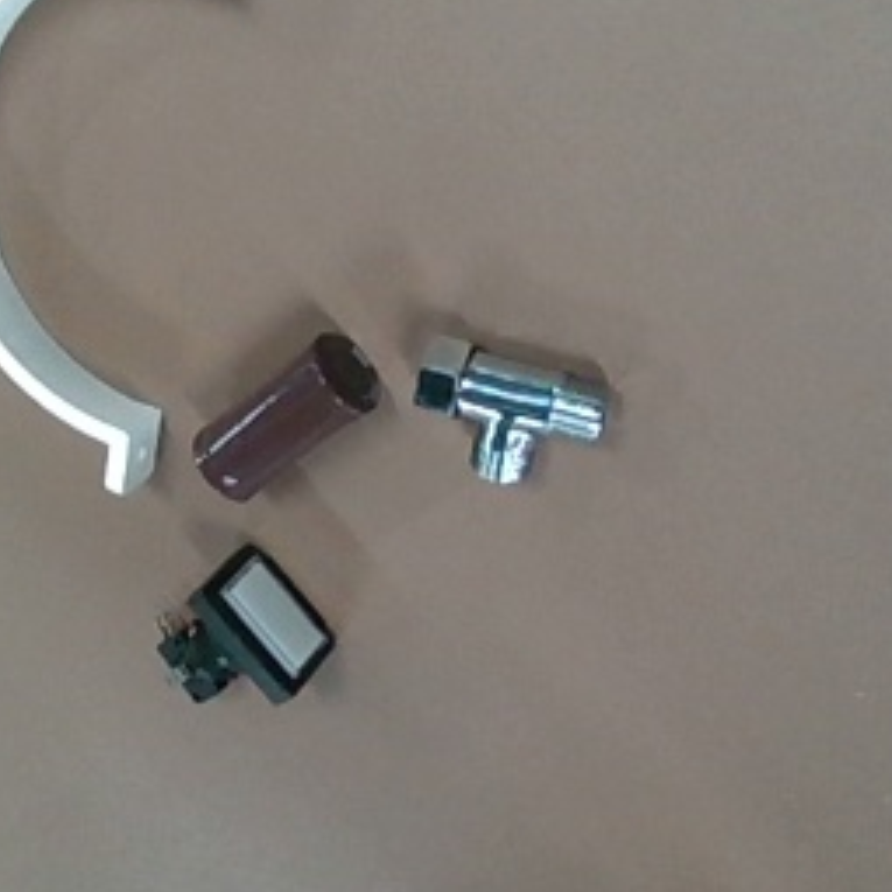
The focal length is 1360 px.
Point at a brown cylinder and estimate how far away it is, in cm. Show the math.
Position in the image: (323, 386)
Opposite edges: (208, 475), (364, 357)
Span in the image = sqrt((364 - 208)^2 + (475 - 357)^2) = 196 px
Real span: about 6.5 cm
Depth = focal length * real span / span in the image = 1360 * 6.5 / 196 = 45.1 cm
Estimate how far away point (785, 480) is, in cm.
41.6
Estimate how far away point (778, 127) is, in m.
0.370
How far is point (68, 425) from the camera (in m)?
0.493
